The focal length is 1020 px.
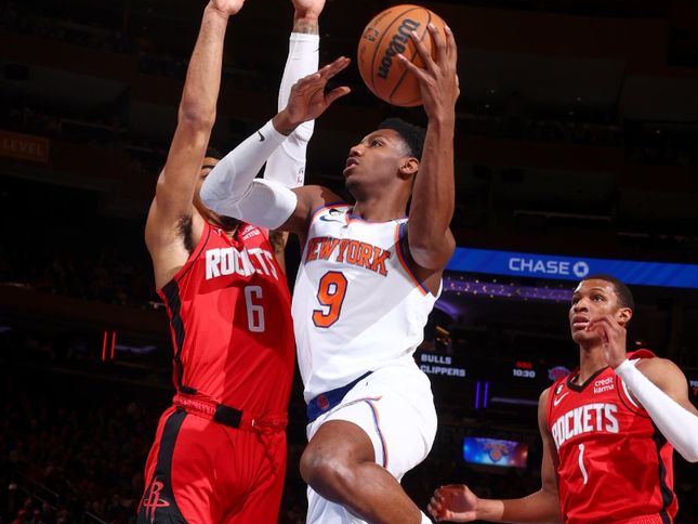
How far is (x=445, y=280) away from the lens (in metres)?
26.5

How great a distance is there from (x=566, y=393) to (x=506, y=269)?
20.5 metres

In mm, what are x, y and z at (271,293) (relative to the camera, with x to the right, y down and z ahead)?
(-388, 159, 5128)

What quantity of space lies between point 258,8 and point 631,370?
27.4 metres

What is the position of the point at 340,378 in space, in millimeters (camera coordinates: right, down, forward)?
(-38, 518, 4564)

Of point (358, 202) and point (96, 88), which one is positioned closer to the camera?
point (358, 202)

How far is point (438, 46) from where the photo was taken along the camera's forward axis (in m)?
4.53

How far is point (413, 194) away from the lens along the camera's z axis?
444 cm

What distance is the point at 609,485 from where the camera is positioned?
17.7ft

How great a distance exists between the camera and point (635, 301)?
2777 centimetres

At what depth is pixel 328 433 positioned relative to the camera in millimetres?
4135

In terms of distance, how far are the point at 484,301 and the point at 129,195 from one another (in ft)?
33.3

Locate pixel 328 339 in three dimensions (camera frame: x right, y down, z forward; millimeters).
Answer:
(-93, 350, 4641)

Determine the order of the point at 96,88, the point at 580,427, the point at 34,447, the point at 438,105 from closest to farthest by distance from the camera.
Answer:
the point at 438,105
the point at 580,427
the point at 34,447
the point at 96,88

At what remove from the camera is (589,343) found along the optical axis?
19.5 ft

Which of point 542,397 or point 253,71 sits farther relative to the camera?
point 253,71

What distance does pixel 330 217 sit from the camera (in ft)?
16.3

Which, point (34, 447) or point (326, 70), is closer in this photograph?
point (326, 70)

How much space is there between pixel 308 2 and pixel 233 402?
2.16m

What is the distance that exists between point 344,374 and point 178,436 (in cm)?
84

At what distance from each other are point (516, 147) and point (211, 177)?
2447cm

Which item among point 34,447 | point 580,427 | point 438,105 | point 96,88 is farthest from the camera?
point 96,88

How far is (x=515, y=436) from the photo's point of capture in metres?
27.5
